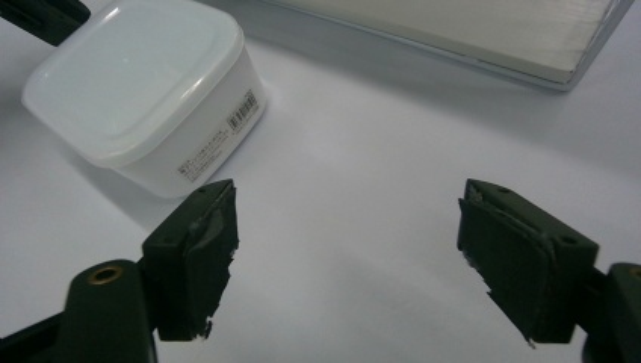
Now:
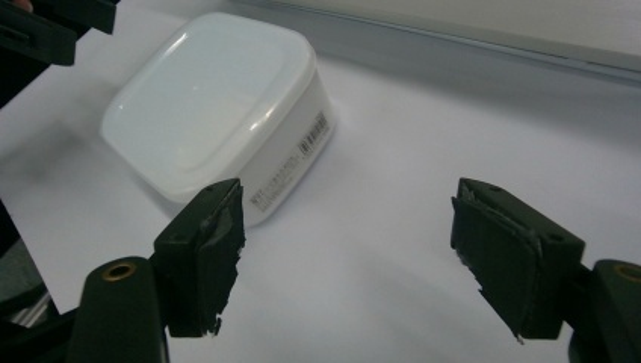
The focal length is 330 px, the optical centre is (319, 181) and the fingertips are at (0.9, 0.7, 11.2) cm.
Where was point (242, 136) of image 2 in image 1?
[168, 107]
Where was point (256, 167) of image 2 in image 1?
[183, 136]
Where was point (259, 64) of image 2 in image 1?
[189, 40]
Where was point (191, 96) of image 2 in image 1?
[119, 68]
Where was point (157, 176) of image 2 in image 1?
[82, 141]
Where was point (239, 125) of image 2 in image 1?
[165, 97]
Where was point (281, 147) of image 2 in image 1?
[209, 120]
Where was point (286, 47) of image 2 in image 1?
[215, 25]
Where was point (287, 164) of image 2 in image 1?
[216, 137]
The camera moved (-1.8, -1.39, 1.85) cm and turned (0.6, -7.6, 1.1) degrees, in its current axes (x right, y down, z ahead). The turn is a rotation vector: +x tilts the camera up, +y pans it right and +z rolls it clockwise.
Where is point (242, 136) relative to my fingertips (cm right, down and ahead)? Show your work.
In image 1: (168, 107)
Lens distortion: small
With the camera's turn undone = (168, 107) rotated by (-0.6, 7.6, -1.1) degrees = (217, 117)
Parallax in x = 217 − 242 = -25 px
Pixels from centre = 217 − 319 = -102 px
Depth = (focal length × move right − pixels from centre × move ahead) ÷ parallax = (330 × (-1.8) − (-102) × 1.85) ÷ (-25) = (-594 − (-188.7)) ÷ (-25) = -405.3 ÷ (-25) = 16.2 cm
Right of the camera = (x − centre x) × depth ÷ focal length = (242 − 319) × 16.2 ÷ 330 = -3.8 cm
Down from the camera = (y − centre y) × depth ÷ focal length = (136 − 181) × 16.2 ÷ 330 = -2.2 cm
From the fingertips = (right, down, depth) − fingertips = (-3.8, -2.2, 16.2) − (0.9, 0.7, 11.2) = (-4.7, -2.9, 5.0) cm
Between the fingers? no
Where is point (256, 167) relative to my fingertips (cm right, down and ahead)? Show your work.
In image 1: (183, 136)
Lens distortion: small
With the camera's turn undone = (183, 136) rotated by (-0.6, 7.6, -1.1) degrees = (231, 144)
Parallax in x = 231 − 256 = -25 px
Pixels from centre = 231 − 319 = -88 px
Depth = (focal length × move right − pixels from centre × move ahead) ÷ parallax = (330 × (-1.8) − (-88) × 1.85) ÷ (-25) = (-594 − (-162.8)) ÷ (-25) = -431.2 ÷ (-25) = 17.2 cm
Right of the camera = (x − centre x) × depth ÷ focal length = (256 − 319) × 17.2 ÷ 330 = -3.3 cm
Down from the camera = (y − centre y) × depth ÷ focal length = (167 − 181) × 17.2 ÷ 330 = -0.7 cm
From the fingertips = (right, down, depth) − fingertips = (-3.3, -0.7, 17.2) − (0.9, 0.7, 11.2) = (-4.2, -1.4, 6.0) cm
Between the fingers? no
